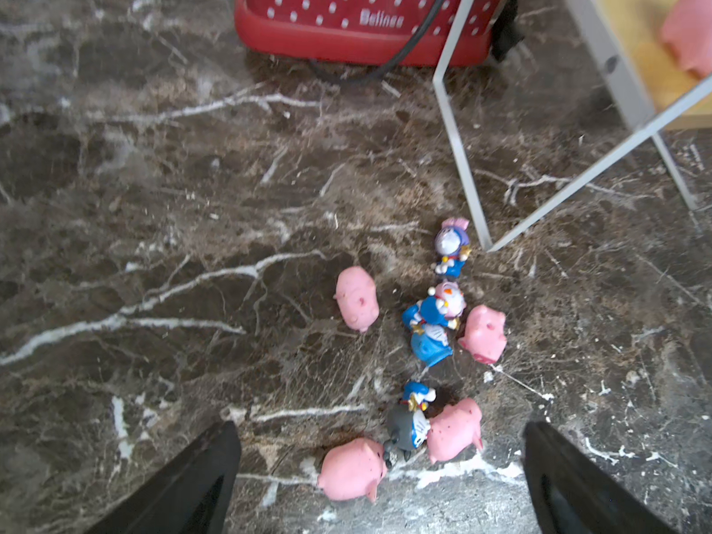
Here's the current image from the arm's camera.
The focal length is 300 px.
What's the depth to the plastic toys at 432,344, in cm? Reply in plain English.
The plastic toys at 432,344 sits 22.3 cm from the camera.
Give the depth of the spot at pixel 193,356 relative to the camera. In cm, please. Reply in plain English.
The camera is separated from the spot at pixel 193,356 by 23.3 cm.
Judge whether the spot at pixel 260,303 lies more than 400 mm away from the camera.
No.
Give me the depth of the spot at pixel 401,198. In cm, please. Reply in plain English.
From the lens, the spot at pixel 401,198 is about 29.2 cm away.
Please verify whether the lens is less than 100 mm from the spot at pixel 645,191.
No.
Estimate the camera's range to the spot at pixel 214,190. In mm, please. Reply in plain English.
The z-distance from the camera to the spot at pixel 214,190 is 275 mm.
